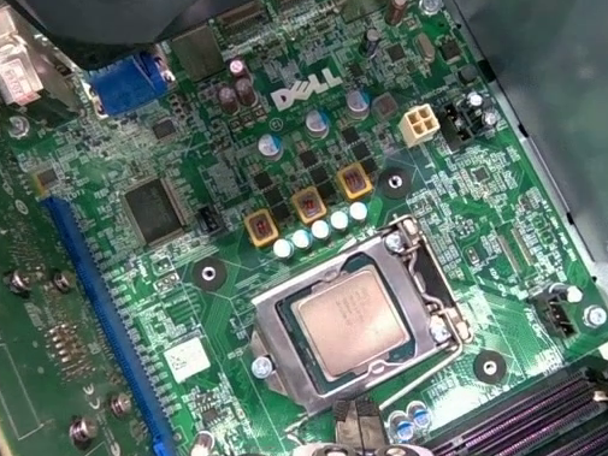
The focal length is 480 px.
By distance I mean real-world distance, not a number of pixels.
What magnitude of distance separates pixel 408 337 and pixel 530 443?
56 mm

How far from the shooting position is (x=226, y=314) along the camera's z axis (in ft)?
0.564

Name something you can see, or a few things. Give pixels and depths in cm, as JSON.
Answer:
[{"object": "cpu", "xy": [348, 320], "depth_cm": 16.5}, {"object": "green motherboard", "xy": [159, 288], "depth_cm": 17.3}]

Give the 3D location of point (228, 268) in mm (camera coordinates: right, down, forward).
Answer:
(-27, 15, 174)

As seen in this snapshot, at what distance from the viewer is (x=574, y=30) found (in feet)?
0.450

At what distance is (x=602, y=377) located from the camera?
154 millimetres

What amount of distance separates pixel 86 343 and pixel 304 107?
0.358ft

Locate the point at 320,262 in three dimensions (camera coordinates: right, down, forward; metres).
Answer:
(0.006, 0.012, 0.170)

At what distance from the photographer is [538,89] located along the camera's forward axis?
167mm

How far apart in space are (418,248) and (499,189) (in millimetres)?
39

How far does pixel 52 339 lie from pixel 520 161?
167mm

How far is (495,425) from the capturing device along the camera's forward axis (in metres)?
0.161

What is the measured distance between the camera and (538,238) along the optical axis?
0.571 feet

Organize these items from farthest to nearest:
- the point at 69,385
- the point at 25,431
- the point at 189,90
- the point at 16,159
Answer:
1. the point at 189,90
2. the point at 16,159
3. the point at 69,385
4. the point at 25,431

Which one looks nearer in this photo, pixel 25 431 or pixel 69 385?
pixel 25 431

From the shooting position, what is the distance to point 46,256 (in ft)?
0.482

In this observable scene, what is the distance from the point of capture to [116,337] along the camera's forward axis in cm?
16.1
